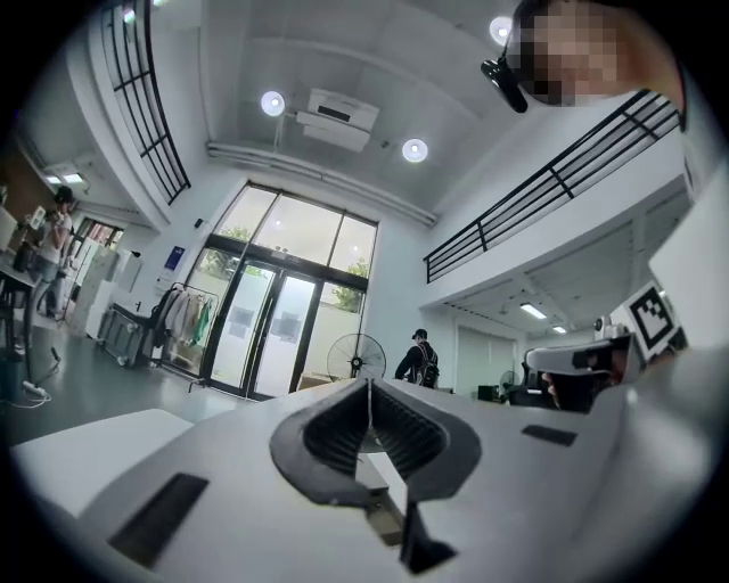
Is the spot at (468, 326) or is the spot at (322, 322) the farther one from the camera? Answer: spot at (468, 326)
Measured from the camera, is the spot at (367, 364) farther than the spot at (395, 252)? Answer yes or no. Answer: no
Which one is closer up, the spot at (391, 318) or the spot at (242, 400)? Answer: spot at (242, 400)
